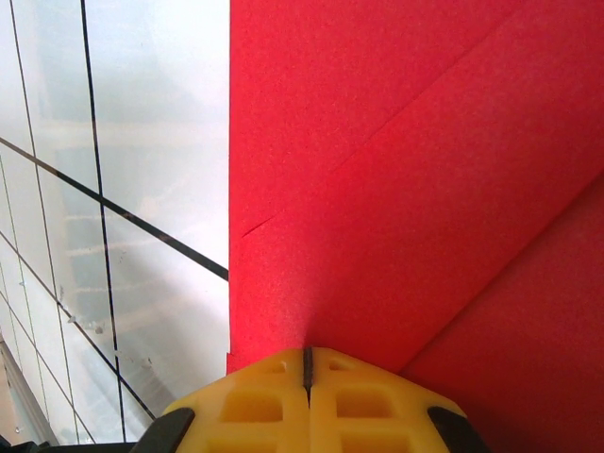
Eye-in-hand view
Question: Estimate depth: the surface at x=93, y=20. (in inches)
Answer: 5.4 in

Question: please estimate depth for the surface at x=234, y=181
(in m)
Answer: 0.100 m

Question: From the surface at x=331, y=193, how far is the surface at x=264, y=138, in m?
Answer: 0.023 m

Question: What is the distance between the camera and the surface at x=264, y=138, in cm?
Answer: 8.9 cm

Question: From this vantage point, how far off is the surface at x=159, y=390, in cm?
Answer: 16.7 cm

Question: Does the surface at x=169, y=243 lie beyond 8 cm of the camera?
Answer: yes

